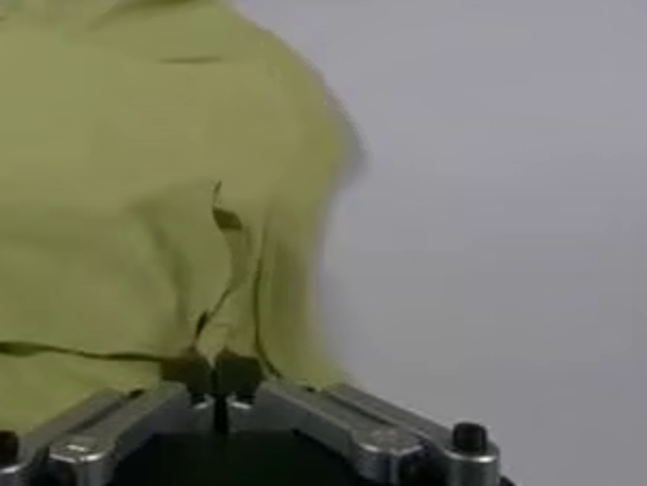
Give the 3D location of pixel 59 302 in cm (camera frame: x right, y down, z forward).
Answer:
(-9.5, 2.2, 24.2)

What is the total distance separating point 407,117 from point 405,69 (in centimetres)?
4.7

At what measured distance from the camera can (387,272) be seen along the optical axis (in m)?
0.278

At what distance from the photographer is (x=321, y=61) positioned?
1.306ft

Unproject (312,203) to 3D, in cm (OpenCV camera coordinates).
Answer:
(-0.6, -1.7, 30.0)

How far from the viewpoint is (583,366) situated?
0.836 feet

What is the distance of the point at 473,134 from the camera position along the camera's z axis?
35.3 centimetres

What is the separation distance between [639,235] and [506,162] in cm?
6.2

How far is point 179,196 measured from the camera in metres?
0.281

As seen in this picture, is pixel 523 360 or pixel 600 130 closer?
pixel 523 360

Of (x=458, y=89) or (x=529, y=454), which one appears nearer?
(x=529, y=454)

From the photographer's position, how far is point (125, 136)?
0.317 m

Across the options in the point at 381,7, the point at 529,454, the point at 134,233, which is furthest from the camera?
the point at 381,7

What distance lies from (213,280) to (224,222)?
3.5cm

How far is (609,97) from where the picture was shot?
1.269 ft

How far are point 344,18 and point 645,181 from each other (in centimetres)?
19.7

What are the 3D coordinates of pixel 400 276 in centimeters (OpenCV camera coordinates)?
(2.8, 1.2, 27.8)

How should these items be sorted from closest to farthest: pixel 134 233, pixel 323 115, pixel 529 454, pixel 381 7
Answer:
pixel 529 454 → pixel 134 233 → pixel 323 115 → pixel 381 7

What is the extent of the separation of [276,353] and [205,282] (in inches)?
1.46

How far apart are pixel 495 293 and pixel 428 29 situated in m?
0.215

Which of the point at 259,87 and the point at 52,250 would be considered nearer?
the point at 52,250

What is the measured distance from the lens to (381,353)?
0.819 feet

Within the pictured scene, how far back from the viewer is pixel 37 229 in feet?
0.869
